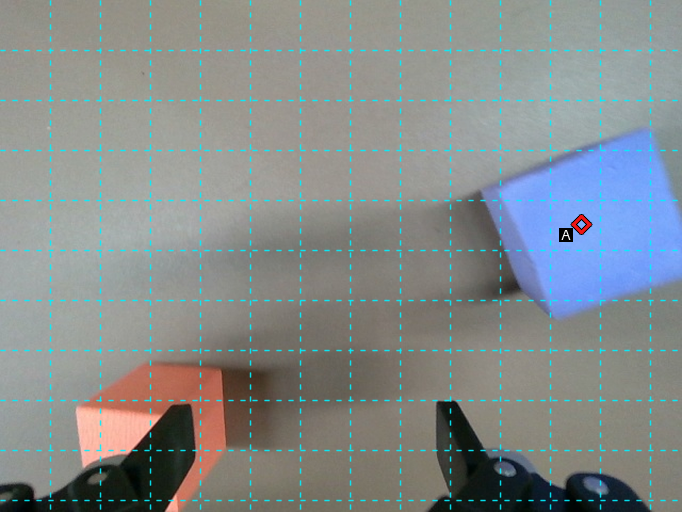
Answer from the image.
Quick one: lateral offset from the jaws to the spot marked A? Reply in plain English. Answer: Just about 10.6cm right.
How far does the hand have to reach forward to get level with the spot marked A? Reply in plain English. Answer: Approx. 0.7cm.
